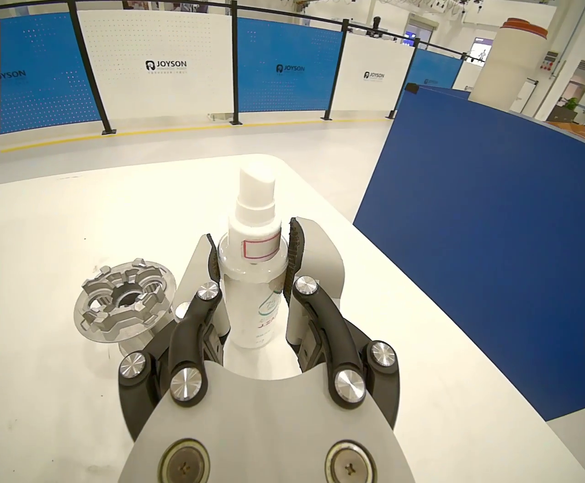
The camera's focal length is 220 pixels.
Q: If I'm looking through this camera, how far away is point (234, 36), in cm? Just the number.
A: 214.2
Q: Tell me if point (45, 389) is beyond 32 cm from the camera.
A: no
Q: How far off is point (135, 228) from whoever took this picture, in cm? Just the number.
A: 25.7
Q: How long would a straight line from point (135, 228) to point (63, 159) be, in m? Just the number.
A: 2.217
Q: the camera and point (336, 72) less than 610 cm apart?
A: yes
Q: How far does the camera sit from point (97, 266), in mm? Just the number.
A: 212
